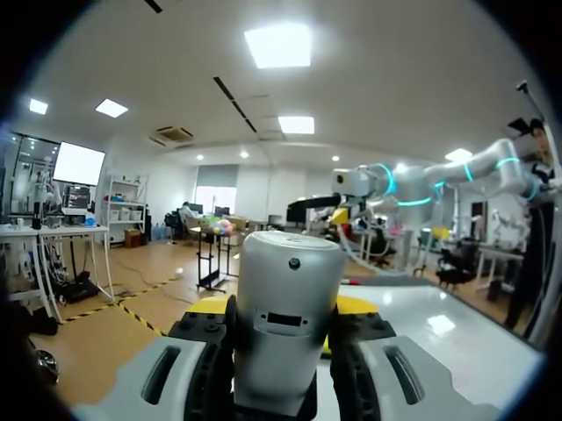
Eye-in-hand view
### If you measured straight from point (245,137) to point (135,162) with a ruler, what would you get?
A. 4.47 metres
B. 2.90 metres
B. 2.90 metres

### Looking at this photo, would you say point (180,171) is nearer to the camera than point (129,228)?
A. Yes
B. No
B. No

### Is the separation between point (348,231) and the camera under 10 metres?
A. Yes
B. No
A. Yes

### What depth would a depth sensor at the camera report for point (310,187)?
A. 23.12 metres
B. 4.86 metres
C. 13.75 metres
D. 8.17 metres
B. 4.86 metres

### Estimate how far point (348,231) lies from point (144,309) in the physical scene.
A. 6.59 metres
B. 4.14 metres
B. 4.14 metres

